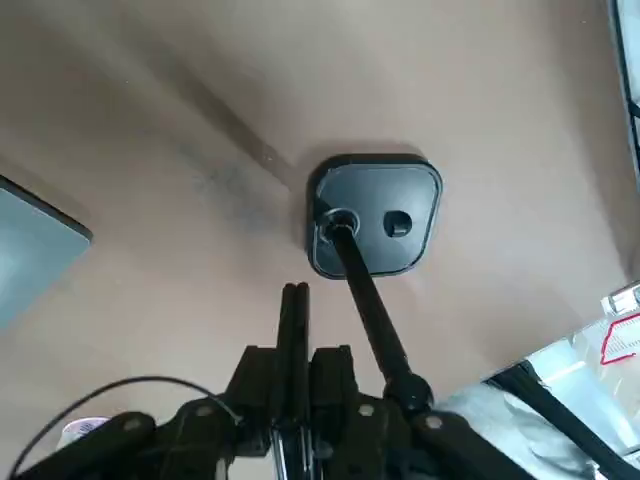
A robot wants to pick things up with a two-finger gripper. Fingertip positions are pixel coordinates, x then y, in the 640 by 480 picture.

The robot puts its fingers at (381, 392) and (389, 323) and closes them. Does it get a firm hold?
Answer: Yes

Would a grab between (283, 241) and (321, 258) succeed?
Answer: No

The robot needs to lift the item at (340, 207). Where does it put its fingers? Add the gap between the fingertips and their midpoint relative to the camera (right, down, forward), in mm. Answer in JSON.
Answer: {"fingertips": [[365, 355], [424, 372]], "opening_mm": 46, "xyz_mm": [42, 68, 219]}

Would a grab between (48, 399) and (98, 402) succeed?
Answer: Yes

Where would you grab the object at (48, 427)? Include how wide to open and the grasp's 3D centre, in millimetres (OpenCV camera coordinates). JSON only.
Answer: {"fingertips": [[74, 389], [93, 401]], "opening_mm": 32, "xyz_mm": [-288, 183, 462]}

